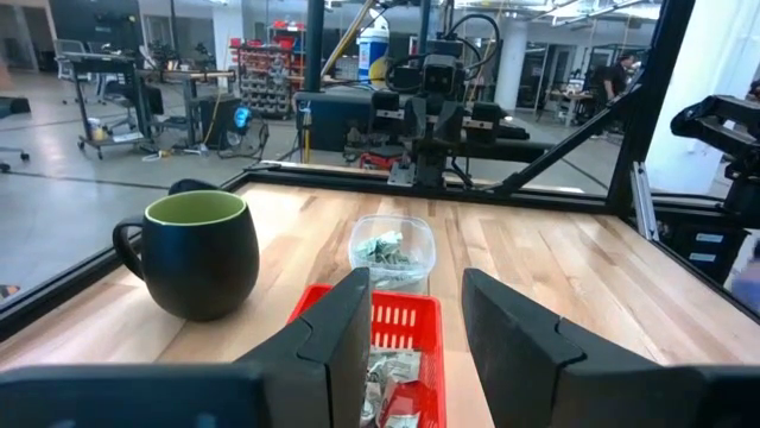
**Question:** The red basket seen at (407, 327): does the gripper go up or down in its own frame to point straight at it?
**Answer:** Down

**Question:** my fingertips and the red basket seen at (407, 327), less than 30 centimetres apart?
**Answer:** Yes

